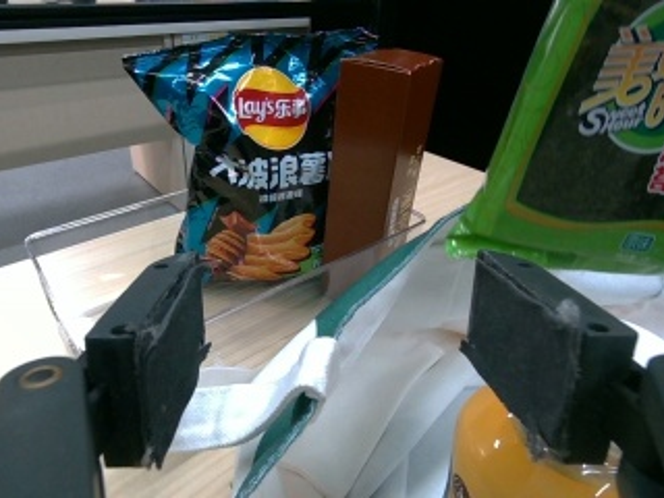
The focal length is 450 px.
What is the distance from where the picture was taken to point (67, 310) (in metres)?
0.347

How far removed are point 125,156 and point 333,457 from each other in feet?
7.544

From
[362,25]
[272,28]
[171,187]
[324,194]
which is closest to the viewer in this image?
[324,194]

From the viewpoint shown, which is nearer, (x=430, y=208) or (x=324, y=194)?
(x=324, y=194)

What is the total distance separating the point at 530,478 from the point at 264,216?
238 millimetres

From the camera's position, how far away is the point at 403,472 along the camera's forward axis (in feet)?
0.825

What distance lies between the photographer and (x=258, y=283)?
39.0cm

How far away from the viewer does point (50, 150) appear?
1345mm

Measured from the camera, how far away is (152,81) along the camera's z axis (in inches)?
11.24

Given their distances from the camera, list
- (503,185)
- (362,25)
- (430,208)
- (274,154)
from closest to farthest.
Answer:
(503,185) → (274,154) → (430,208) → (362,25)

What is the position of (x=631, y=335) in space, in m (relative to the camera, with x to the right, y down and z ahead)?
(0.044, 0.013, 0.069)

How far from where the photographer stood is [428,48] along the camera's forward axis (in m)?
1.293

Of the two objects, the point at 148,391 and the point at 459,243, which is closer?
the point at 148,391

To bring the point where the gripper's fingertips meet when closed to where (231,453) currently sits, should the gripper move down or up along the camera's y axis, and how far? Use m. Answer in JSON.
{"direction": "down", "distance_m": 0.114}

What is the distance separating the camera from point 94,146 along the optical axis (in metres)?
1.433

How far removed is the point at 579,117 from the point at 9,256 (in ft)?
5.709

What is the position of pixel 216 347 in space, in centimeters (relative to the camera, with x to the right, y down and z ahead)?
(-8.5, 7.3, 32.7)

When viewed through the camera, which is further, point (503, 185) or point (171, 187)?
point (171, 187)

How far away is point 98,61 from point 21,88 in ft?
0.764

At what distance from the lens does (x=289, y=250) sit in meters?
0.347

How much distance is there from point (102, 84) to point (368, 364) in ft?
4.689

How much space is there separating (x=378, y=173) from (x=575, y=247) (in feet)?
0.465

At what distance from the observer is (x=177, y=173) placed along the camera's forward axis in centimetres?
167.5

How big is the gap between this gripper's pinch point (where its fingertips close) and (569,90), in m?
0.111

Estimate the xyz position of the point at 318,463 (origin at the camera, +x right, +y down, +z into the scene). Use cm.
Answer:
(-0.7, 11.4, 23.8)

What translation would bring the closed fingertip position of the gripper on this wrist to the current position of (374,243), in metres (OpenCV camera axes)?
(0.027, -0.010, 0.214)

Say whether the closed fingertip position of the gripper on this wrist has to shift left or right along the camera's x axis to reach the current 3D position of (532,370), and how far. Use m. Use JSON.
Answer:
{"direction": "right", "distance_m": 0.032}
